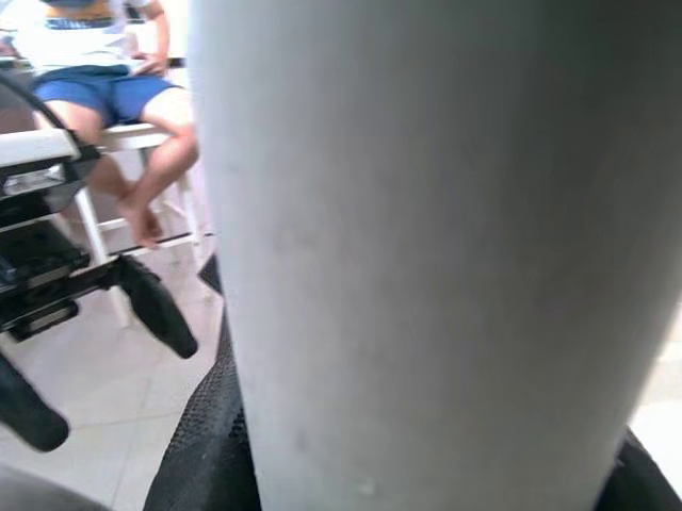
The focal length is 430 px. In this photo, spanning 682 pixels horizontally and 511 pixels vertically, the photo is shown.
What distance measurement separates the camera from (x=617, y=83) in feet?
0.133

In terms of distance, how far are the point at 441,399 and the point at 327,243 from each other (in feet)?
0.076

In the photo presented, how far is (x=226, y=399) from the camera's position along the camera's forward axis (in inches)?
2.61

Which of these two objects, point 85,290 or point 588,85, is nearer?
point 588,85

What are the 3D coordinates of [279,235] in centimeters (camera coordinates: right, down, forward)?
(-0.7, -0.2, 5.0)

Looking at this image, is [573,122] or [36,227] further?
[36,227]

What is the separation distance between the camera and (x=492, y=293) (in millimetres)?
46

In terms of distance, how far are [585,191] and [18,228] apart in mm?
255

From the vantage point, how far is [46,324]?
0.220 metres

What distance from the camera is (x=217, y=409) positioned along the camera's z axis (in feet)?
0.214

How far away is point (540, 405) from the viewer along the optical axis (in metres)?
0.053

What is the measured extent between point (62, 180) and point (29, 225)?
4.5 centimetres

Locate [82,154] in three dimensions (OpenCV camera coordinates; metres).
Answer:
(-0.116, -0.044, 0.190)

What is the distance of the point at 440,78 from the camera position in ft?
0.133

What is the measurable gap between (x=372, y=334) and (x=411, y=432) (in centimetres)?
1.5

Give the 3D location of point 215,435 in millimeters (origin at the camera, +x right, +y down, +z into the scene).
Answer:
(-19, 27, 63)

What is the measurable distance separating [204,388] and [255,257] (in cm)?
2.8

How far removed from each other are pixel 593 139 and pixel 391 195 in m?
0.020

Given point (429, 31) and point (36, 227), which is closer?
point (429, 31)

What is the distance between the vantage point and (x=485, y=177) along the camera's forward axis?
42 millimetres

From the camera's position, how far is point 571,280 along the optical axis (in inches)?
1.83
